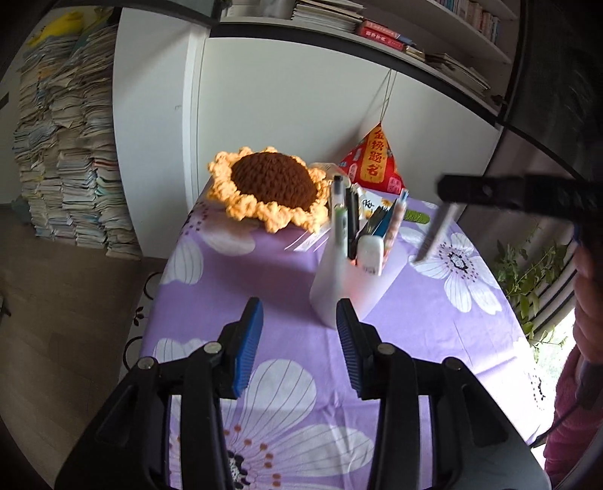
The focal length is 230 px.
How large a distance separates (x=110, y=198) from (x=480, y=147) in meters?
1.434

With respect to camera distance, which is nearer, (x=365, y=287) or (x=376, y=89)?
(x=365, y=287)

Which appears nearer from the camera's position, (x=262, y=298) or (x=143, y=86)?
(x=262, y=298)

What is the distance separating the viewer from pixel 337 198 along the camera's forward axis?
186 millimetres

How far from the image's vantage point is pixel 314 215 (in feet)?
1.074

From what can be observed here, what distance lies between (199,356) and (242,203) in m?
0.230

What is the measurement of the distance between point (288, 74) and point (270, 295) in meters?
0.540

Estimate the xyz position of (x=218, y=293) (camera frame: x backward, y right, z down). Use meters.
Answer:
(-0.239, -0.092, 0.052)

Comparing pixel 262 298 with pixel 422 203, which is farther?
pixel 422 203

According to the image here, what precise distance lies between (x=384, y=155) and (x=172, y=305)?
1.834 ft

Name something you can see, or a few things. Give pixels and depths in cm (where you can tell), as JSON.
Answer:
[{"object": "pens", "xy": [352, 216]}, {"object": "desk", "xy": [433, 320], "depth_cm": 26.5}, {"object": "cup", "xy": [350, 290], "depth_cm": 19.2}, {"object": "white correction tape", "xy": [369, 251], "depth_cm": 20.1}]

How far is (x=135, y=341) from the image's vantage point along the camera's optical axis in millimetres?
591

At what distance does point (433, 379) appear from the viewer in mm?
64

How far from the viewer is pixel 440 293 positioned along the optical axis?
30.6cm

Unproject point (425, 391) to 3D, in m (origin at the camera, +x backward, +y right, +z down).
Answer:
(-0.063, 0.045, 0.053)

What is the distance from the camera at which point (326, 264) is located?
0.206m

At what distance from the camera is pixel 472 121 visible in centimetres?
56.3

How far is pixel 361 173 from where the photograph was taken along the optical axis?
1.798 feet
